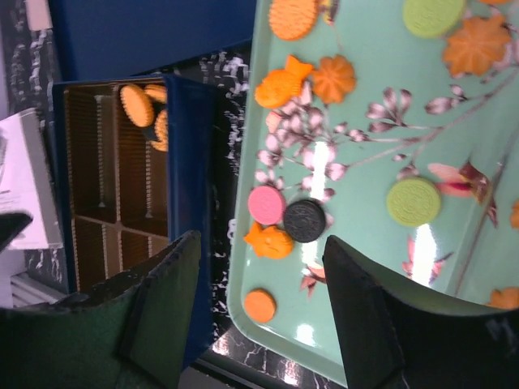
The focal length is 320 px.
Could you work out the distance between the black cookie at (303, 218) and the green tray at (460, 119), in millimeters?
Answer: My estimate is 163 mm.
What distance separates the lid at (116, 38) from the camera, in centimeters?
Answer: It's roughly 44.4 cm from the lens.
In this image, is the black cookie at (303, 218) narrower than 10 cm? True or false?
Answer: True.
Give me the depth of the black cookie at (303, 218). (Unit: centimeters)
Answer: The depth is 32.8 cm.
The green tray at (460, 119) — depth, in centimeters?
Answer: Depth: 25.6 cm.
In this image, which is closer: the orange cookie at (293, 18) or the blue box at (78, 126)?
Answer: The orange cookie is closer to the camera.
